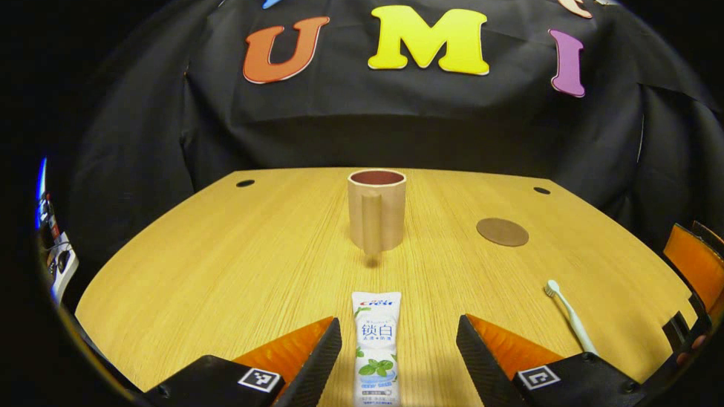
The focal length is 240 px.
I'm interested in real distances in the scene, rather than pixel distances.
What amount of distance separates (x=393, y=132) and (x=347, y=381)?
64.4 centimetres

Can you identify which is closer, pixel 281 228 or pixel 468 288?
pixel 468 288

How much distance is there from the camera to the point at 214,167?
76.4 cm

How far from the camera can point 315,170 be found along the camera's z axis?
26.83 inches

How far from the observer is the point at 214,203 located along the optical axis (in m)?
0.469

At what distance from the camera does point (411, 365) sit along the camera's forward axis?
0.446ft

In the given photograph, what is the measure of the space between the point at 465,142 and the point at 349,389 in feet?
2.272

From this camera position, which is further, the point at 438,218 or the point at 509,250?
the point at 438,218

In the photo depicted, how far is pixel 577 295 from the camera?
0.167 metres

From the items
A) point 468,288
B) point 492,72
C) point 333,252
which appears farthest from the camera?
point 492,72

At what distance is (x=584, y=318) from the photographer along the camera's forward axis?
13.4 cm

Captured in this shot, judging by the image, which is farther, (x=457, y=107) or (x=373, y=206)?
(x=457, y=107)

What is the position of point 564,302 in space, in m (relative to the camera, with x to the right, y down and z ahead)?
(0.203, 0.110, 0.154)

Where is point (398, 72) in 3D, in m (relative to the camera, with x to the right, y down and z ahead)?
(0.084, -0.431, 0.582)

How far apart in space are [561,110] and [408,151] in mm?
548

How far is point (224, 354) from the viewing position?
0.459 feet

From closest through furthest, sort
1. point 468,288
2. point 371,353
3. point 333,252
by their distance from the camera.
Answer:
point 371,353, point 468,288, point 333,252

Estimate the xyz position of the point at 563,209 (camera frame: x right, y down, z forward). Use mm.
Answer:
(442, 2, 386)

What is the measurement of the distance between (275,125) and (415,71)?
1.471 ft

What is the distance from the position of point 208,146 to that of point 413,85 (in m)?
0.730

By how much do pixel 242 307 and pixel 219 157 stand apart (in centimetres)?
75.0

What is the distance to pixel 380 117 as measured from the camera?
0.631m

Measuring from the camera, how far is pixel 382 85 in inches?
23.76
